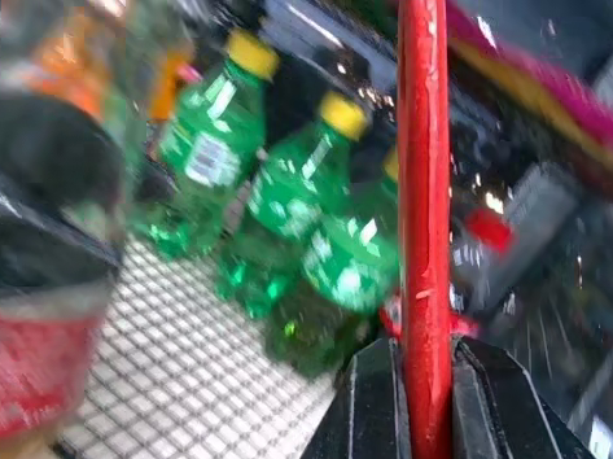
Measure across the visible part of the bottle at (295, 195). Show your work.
Physical span ≈ 15.7 cm
Endpoints: (224, 297), (357, 107)
Span in the image = √((357 − 224)² + (297 − 107)²) = 232 px
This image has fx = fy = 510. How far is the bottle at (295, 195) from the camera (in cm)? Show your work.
Distance = focal length × physical span ÷ span in the image = 510 × 15.7 ÷ 232 = 34.5 cm
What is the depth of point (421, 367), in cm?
7.4
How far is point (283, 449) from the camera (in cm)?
28.2
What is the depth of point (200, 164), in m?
0.323
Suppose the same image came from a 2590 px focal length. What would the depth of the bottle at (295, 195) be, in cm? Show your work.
Distance = focal length × physical span ÷ span in the image = 2590 × 15.7 ÷ 232 = 175.3 cm
